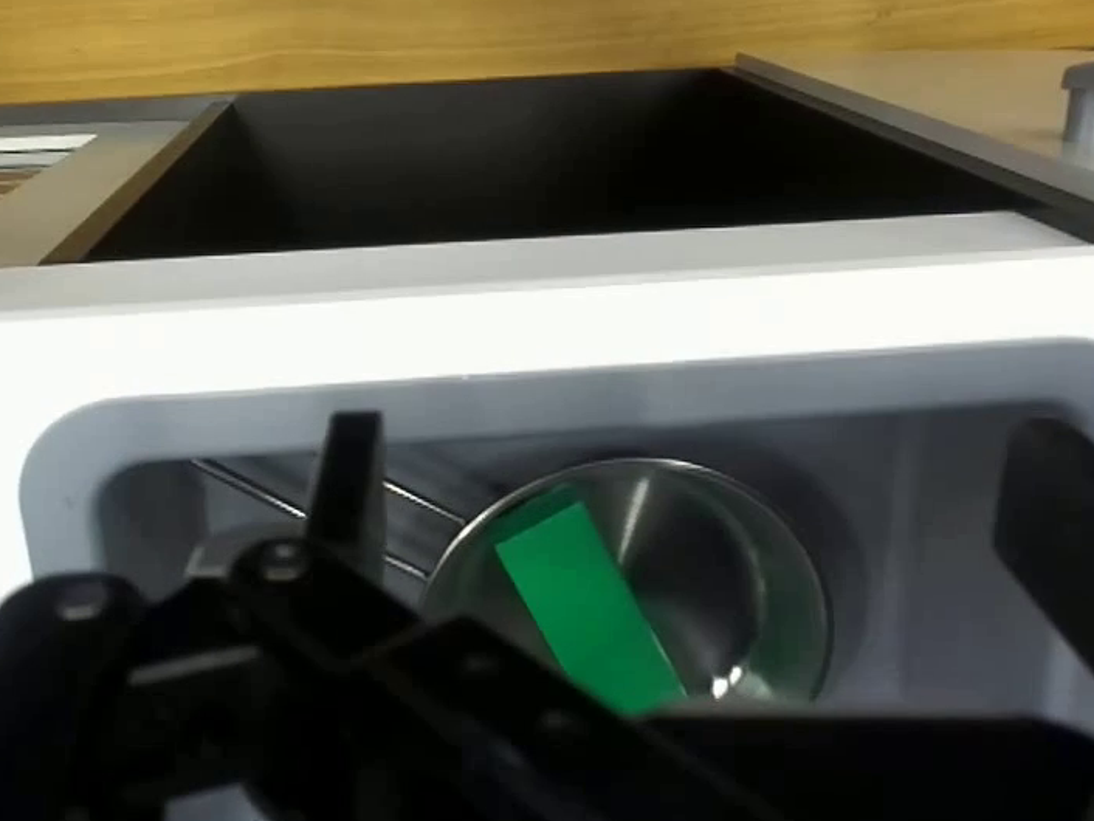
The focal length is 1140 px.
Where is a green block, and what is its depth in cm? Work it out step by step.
Position in the image: (580, 600)
Edges: (545, 642), (631, 593)
Apparent size = sqrt((631 - 545)**2 + (642 - 593)**2) = 99 px
Real size ~ 2.9 cm
Distance from the camera = focal length * real size / apparent size = 1140 * 2.9 / 99 = 33.4 cm
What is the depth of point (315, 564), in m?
0.116
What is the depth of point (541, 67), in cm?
73.7
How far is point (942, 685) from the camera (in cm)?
32.7
